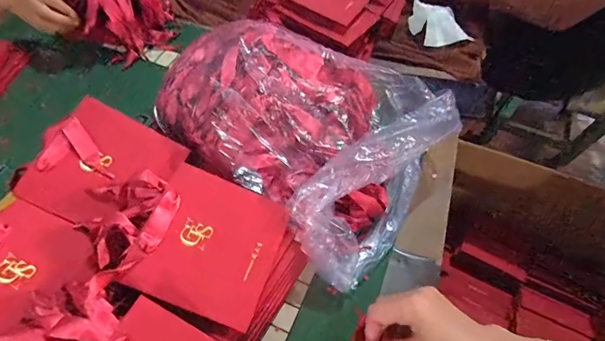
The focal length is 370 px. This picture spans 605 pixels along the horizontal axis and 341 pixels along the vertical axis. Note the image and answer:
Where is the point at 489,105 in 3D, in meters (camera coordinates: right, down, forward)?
(0.531, -0.185, 1.061)

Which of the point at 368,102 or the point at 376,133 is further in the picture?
the point at 368,102

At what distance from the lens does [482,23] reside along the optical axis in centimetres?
82.8

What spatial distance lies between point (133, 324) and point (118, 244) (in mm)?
105

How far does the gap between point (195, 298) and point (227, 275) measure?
3.8 centimetres

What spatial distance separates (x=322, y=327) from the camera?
1.502 ft

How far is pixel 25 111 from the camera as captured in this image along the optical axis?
64.4 centimetres

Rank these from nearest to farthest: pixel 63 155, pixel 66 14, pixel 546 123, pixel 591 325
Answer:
pixel 63 155
pixel 66 14
pixel 591 325
pixel 546 123

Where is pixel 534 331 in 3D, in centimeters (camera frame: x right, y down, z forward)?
(45.3, 31.4, 73.0)

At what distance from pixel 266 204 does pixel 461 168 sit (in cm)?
52.7

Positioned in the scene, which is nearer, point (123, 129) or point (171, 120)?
point (123, 129)

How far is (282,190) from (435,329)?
22.8 cm

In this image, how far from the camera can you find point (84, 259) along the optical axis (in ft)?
1.350

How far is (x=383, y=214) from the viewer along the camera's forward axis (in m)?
0.502

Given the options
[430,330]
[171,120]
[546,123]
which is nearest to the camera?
[430,330]

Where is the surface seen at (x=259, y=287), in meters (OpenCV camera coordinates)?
(-0.046, 0.126, 0.402)

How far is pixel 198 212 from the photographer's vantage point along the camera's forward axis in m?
0.403

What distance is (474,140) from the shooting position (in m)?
1.188

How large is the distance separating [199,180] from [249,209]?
65 millimetres

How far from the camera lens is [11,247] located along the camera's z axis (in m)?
0.383

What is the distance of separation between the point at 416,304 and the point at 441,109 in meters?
0.235

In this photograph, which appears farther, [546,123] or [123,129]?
[546,123]

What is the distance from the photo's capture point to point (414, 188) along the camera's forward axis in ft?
1.661
